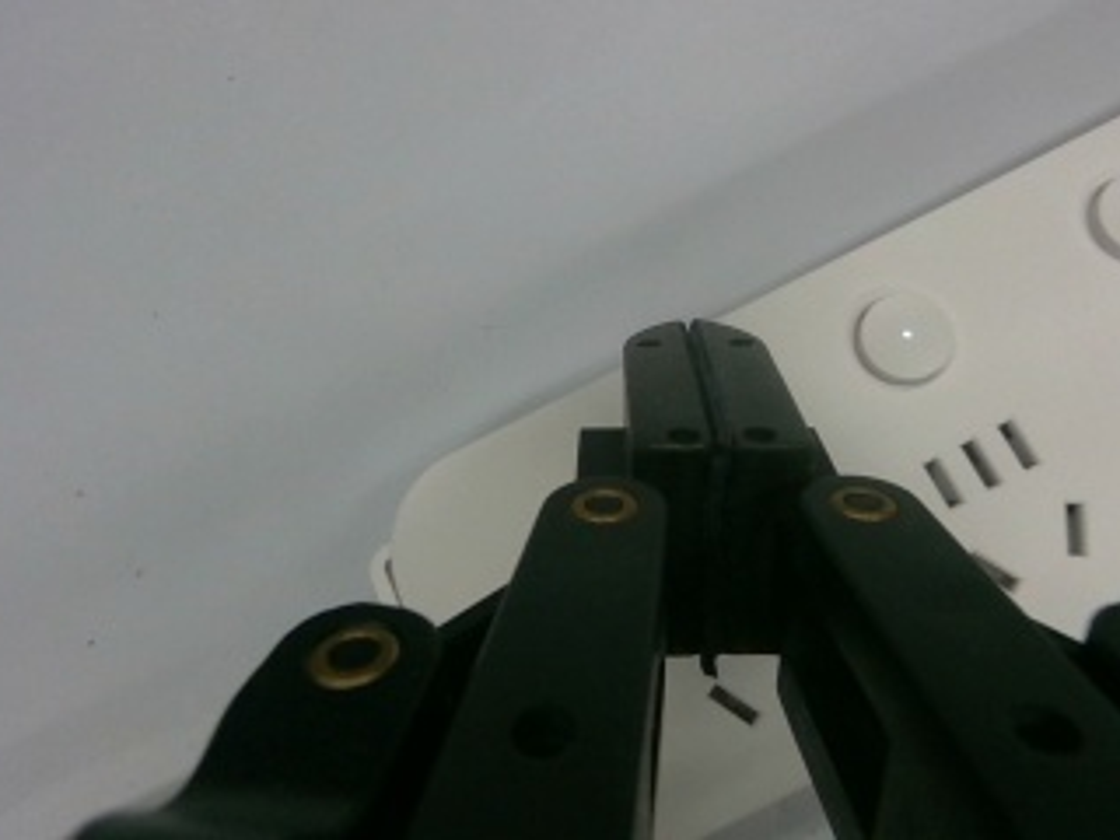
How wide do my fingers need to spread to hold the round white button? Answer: Approximately 1.5 cm.
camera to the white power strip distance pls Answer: Approximately 11.6 cm.
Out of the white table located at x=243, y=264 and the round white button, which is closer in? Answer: The round white button.
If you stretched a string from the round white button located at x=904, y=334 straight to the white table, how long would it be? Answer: Approximately 14.3 cm.
